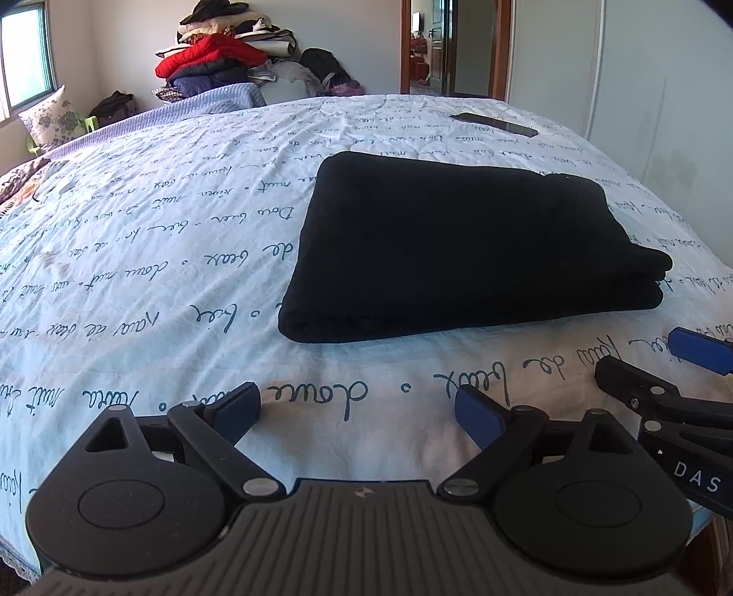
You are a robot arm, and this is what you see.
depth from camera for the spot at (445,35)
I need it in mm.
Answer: 3105 millimetres
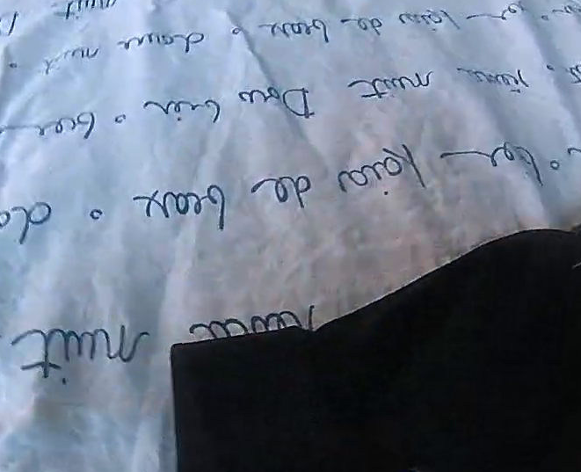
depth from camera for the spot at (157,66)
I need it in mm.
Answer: 326 millimetres
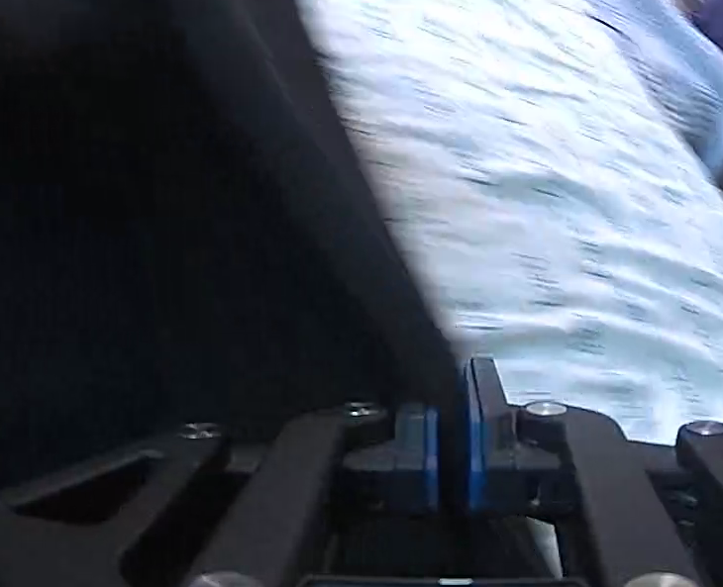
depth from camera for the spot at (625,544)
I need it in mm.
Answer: 64 millimetres
